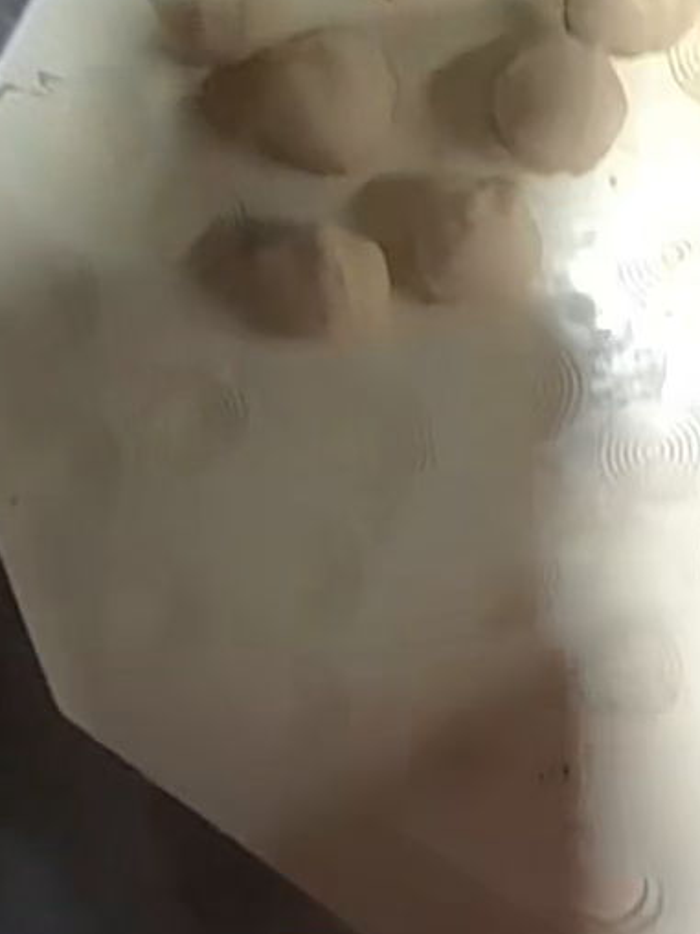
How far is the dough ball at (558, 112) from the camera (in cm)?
42.2
